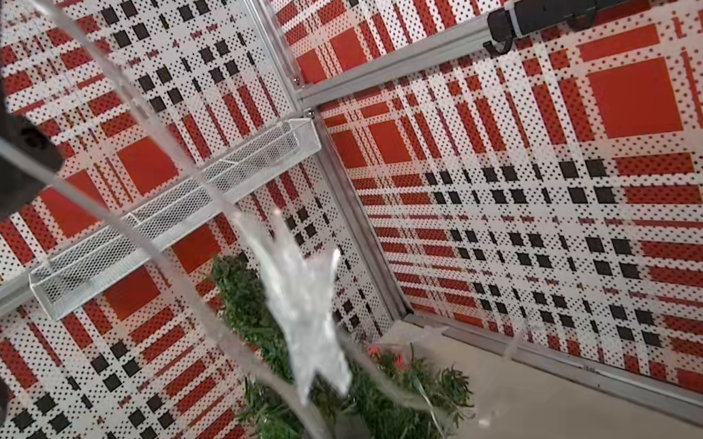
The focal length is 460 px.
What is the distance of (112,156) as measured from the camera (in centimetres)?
67.3

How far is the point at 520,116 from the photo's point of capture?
1.799 feet

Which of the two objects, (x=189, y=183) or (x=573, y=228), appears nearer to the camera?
(x=573, y=228)

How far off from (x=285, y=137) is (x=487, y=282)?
0.400 metres

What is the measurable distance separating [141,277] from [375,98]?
1.472 ft

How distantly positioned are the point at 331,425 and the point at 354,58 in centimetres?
52.3

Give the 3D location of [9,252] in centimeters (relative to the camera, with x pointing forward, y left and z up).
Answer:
(60.5, 46.9, -4.2)

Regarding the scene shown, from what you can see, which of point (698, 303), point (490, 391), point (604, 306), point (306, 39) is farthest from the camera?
point (306, 39)

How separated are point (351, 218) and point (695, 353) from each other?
55.3 centimetres

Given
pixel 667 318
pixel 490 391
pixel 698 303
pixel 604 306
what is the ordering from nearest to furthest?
pixel 698 303 < pixel 667 318 < pixel 604 306 < pixel 490 391

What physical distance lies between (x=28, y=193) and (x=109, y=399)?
0.683 m

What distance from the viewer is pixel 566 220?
0.592 meters

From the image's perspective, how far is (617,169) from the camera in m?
0.504

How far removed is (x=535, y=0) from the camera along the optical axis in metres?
0.417

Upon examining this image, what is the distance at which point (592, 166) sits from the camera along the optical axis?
0.522 meters

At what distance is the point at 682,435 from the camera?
52.3 centimetres

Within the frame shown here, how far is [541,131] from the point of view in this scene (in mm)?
540

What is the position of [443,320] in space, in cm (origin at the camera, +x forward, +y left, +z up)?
(90.5, -17.5, -18.1)

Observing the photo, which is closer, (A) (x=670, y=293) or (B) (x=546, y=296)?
(A) (x=670, y=293)

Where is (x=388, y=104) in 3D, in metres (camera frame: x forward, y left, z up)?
(0.695, -0.055, 0.165)

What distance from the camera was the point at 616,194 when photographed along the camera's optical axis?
0.522m

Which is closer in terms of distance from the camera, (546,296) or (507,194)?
(507,194)

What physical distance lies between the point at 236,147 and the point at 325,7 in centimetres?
26.3
